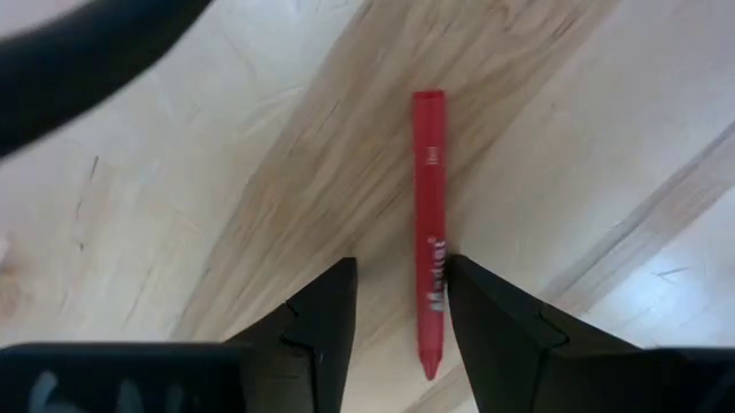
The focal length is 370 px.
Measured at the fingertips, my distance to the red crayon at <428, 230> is 18 mm.
